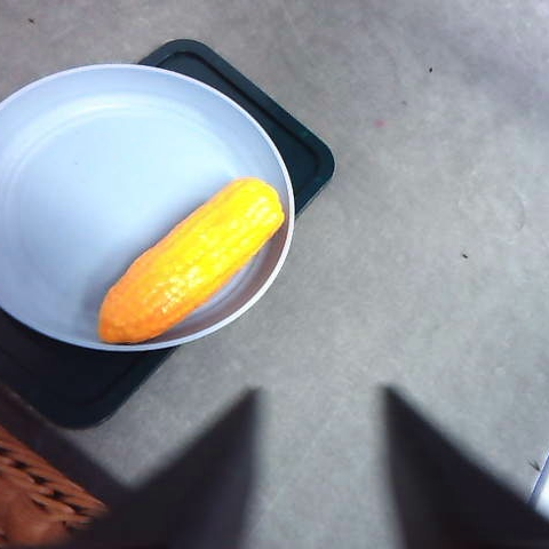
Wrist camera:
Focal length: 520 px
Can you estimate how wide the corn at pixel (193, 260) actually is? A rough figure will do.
about 46 millimetres
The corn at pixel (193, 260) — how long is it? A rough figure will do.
about 137 millimetres
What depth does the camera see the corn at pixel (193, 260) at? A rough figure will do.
about 303 millimetres
